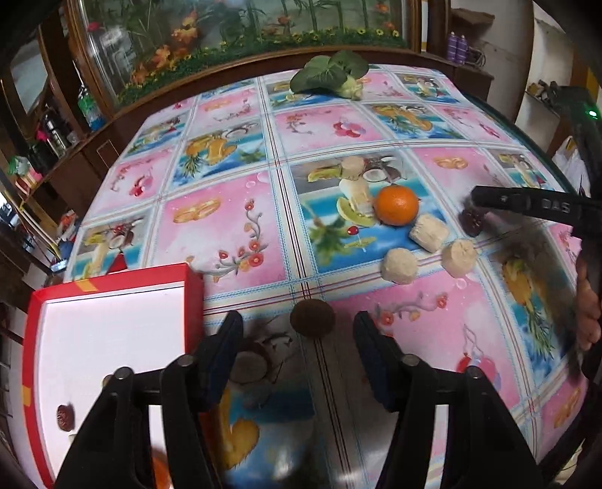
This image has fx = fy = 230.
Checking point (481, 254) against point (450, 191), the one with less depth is point (481, 254).
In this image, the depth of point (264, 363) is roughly 13.3 centimeters.
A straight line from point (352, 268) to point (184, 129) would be 38.2 centimeters long.
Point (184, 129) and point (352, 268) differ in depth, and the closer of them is point (352, 268).
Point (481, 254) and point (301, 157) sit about 20.4 centimeters from each other.
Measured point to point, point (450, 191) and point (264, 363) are 22.7 centimeters apart.
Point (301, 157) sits 23.8 centimeters from the camera.
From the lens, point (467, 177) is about 20.1 centimeters away.
